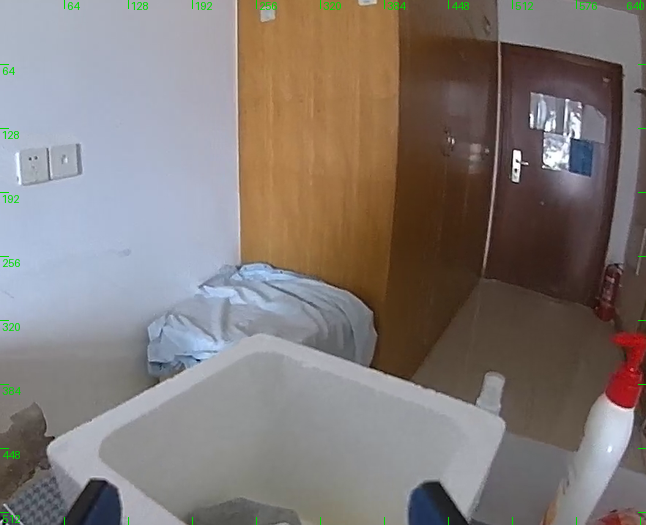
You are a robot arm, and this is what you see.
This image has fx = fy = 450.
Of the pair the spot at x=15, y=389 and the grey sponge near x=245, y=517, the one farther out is the spot at x=15, y=389.
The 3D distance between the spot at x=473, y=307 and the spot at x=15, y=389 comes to 279 centimeters.
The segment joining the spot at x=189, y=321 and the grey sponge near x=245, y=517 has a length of 109 centimeters.
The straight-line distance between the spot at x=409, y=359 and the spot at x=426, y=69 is 122 centimeters.
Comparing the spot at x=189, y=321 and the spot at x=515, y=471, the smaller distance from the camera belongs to the spot at x=515, y=471.
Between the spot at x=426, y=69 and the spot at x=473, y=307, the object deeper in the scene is the spot at x=473, y=307.
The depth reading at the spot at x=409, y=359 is 194 centimeters.
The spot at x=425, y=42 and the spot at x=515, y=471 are 150 centimeters apart.
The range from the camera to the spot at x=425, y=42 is 148 centimeters.
